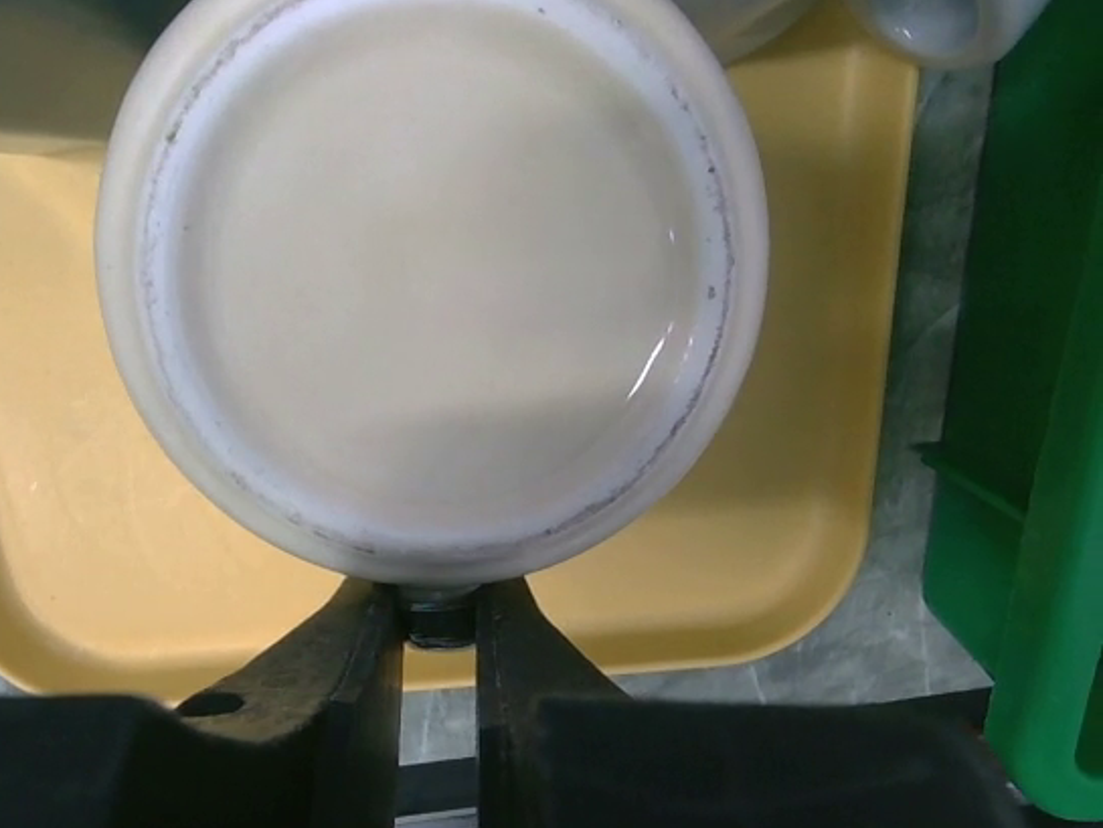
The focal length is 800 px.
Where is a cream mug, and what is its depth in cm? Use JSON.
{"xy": [426, 262], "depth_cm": 9.5}
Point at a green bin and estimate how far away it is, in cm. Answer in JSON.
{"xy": [1023, 486], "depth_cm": 16.0}
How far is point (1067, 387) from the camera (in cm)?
13.8
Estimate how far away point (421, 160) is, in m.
0.091
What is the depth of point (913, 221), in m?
0.179
